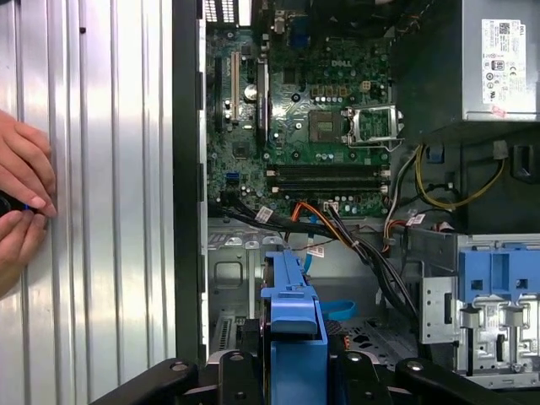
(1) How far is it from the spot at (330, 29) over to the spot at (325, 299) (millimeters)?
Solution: 342
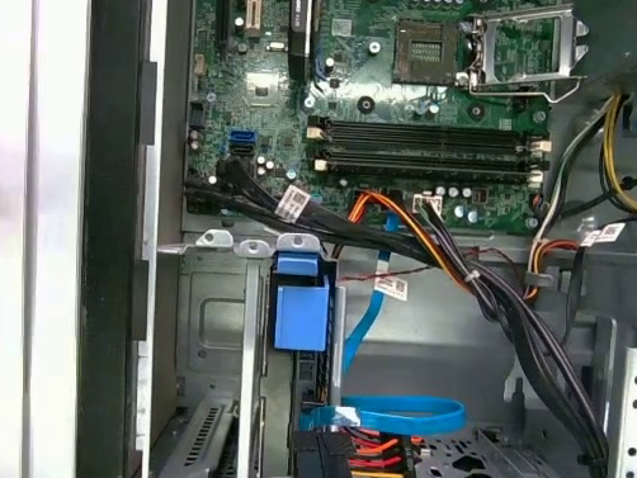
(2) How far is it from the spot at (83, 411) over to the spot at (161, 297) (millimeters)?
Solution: 123
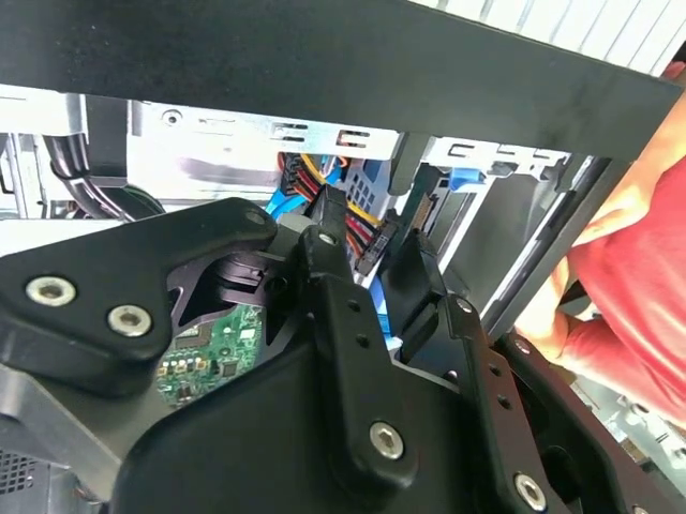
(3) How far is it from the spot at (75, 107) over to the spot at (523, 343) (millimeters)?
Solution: 133
